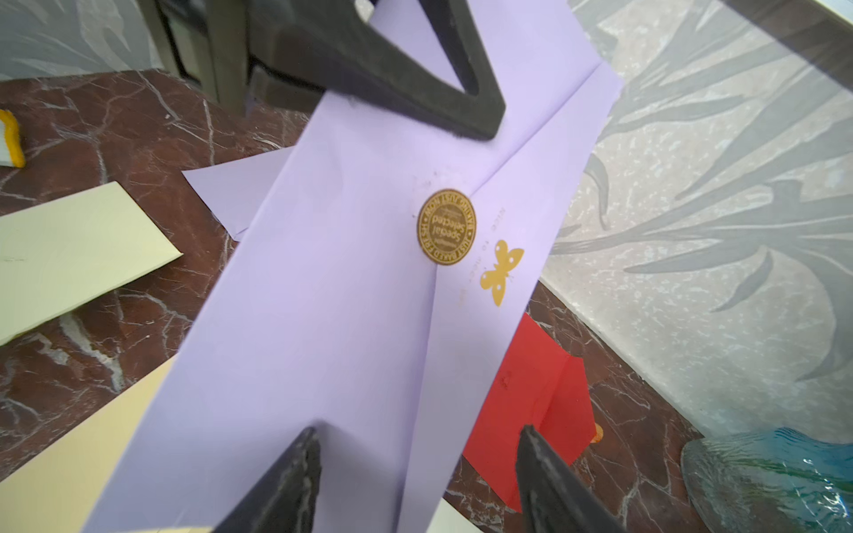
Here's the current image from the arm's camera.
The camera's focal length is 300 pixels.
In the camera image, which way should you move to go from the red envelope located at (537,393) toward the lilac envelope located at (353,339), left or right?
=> Left
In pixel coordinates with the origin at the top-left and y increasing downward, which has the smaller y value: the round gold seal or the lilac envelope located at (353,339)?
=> The round gold seal
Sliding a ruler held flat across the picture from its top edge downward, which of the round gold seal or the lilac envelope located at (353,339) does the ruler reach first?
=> The round gold seal
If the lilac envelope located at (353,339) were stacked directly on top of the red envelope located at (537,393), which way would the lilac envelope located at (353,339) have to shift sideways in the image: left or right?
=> Right
